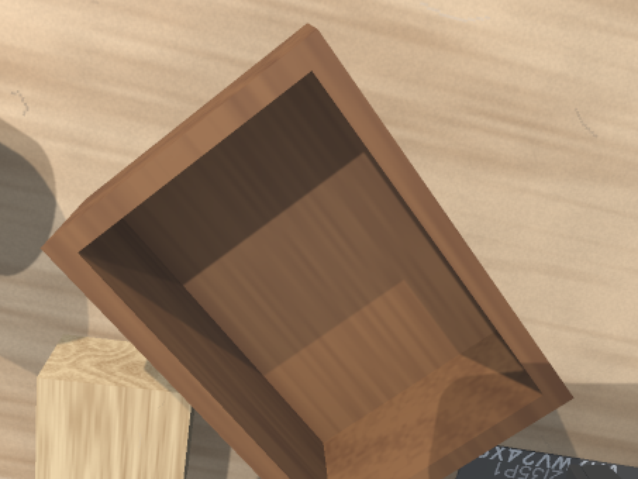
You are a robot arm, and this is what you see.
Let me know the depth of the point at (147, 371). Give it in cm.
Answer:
16.9
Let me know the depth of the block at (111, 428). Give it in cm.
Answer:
16.4
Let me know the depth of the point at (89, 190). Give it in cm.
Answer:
16.8
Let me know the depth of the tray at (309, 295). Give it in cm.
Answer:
17.7
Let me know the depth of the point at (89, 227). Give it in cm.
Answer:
13.4
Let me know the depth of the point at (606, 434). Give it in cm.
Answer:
20.1
